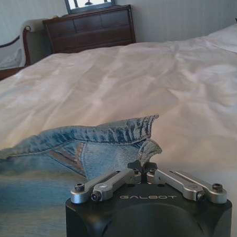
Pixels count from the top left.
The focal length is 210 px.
Q: what is distance of the frayed blue collar near (123,134) to the camera
A: around 23 centimetres
Q: Compare the depth of the spot at (7,16) and the spot at (30,56). Which is farther?
A: the spot at (7,16)
Q: How much more distant than the spot at (45,96) is the spot at (179,20)?
A: around 237 centimetres
Q: distance from camera to the spot at (16,0)?
A: around 310 centimetres
